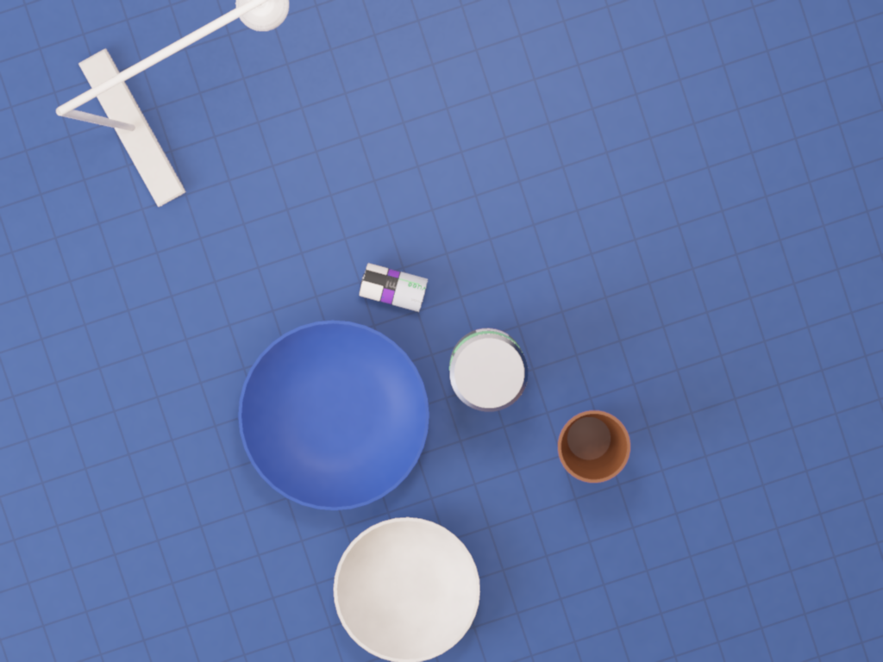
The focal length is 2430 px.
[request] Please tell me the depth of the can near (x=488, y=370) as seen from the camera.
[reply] approx. 7.5 feet
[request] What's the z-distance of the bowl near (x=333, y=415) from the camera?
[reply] approx. 7.9 feet
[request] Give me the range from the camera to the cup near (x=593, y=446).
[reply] approx. 7.9 feet
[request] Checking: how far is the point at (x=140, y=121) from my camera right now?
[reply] approx. 7.8 feet
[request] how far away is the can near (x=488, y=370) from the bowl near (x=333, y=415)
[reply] approx. 0.6 feet
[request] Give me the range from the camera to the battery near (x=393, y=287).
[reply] approx. 7.8 feet
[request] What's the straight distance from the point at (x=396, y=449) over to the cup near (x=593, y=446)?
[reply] approx. 0.6 feet
